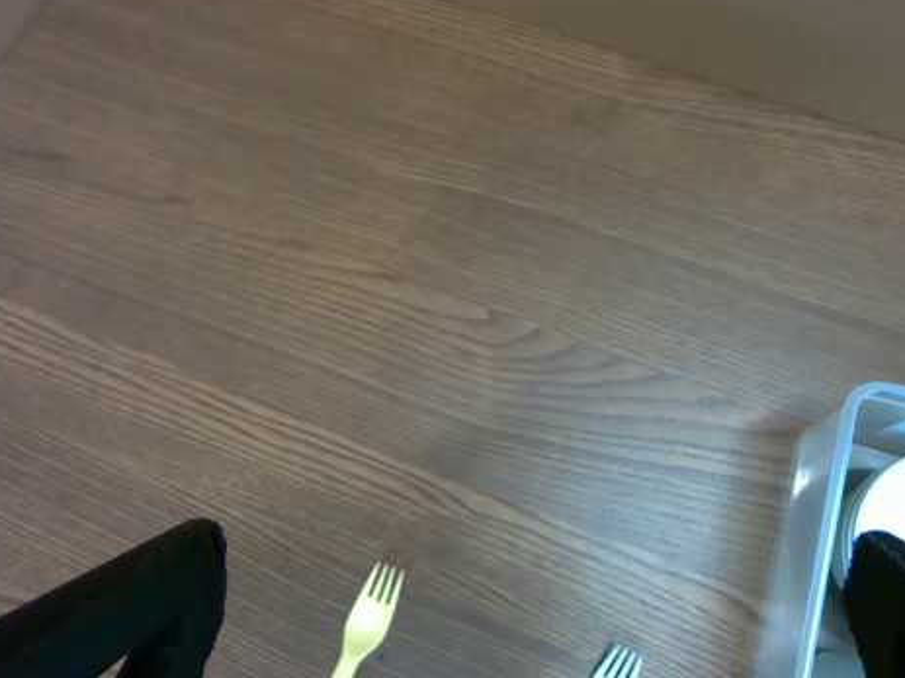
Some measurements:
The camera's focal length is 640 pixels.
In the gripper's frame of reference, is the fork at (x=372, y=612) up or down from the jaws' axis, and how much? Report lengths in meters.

0.264 meters down.

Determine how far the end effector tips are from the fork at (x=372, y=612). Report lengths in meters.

0.352 meters.

